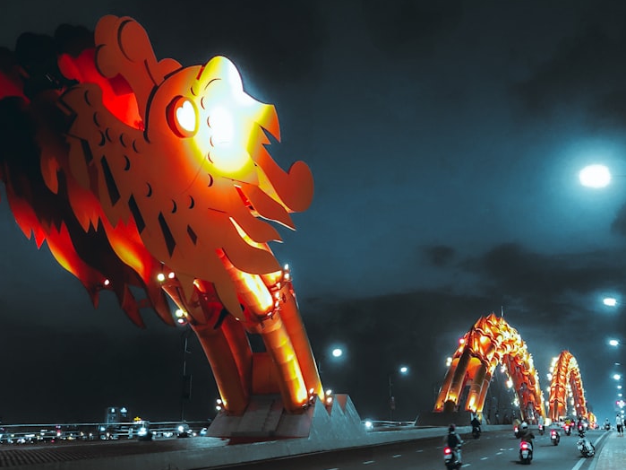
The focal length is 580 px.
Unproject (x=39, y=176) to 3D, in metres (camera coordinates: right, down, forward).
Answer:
(-8.53, -1.83, 18.45)

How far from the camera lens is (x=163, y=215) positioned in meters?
18.3

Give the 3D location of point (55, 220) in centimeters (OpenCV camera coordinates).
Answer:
(-868, -49, 1991)

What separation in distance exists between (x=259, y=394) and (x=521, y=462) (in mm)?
15853

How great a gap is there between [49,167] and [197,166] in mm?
4422

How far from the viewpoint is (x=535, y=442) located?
40251mm

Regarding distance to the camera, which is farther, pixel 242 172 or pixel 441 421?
pixel 441 421

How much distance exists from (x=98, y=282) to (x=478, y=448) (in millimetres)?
22541

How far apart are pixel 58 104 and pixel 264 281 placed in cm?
1175

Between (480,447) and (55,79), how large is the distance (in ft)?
96.4

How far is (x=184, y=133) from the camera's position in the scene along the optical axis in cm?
1895

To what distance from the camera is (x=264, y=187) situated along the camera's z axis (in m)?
21.8

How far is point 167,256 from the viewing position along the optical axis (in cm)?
1811

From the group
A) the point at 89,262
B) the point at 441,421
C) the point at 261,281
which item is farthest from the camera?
the point at 441,421

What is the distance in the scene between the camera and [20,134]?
17560mm

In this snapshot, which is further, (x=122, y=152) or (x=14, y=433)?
(x=14, y=433)

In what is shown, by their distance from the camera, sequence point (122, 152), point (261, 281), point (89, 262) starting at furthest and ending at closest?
point (261, 281) → point (89, 262) → point (122, 152)

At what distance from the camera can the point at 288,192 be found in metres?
21.6

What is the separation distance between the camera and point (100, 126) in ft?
56.4

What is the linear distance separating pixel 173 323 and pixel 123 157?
6336mm

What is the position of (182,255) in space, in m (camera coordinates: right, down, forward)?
(-4.13, 0.64, 18.54)

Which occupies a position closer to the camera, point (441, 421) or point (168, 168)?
point (168, 168)

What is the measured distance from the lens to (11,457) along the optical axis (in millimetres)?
19413
